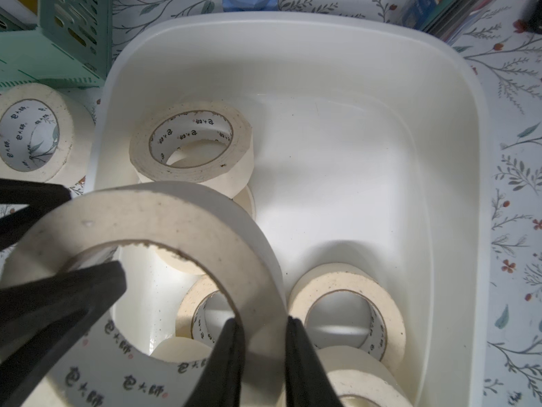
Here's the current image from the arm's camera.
How far is the box seen at (302,30) from me, looking through this camera?
Answer: The photo places the box seen at (302,30) at a depth of 22.0 cm.
Say the depth of the surface at (327,304).
Answer: The surface at (327,304) lies at roughly 27.2 cm from the camera.
the depth at the surface at (533,151)?
Answer: The photo places the surface at (533,151) at a depth of 27.1 cm.
Depth-wise, the surface at (407,221) or the surface at (390,44): which comes first?
Answer: The nearer to the camera, of the surface at (407,221) and the surface at (390,44), is the surface at (390,44).
Work out how far the surface at (198,105) is from the box seen at (302,30).
Answer: From the surface at (198,105) to the box seen at (302,30) it is 12.9 cm.
what's the real distance the surface at (533,151) to the surface at (327,304)
Answer: A string stretched from the surface at (533,151) to the surface at (327,304) would measure 29.1 cm.
